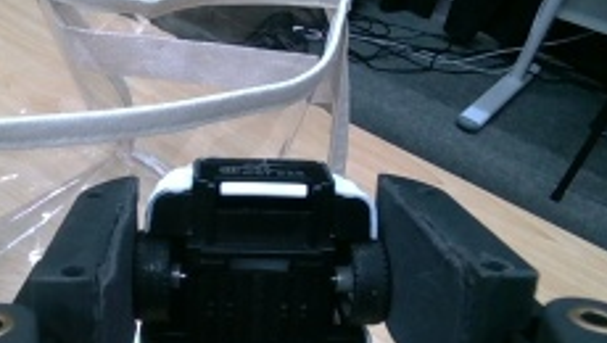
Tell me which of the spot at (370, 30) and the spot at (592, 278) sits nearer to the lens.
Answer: the spot at (592, 278)
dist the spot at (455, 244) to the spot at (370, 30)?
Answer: ~2.07 m
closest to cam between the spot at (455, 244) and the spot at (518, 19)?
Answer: the spot at (455, 244)
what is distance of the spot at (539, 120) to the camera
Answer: ~1.82 m
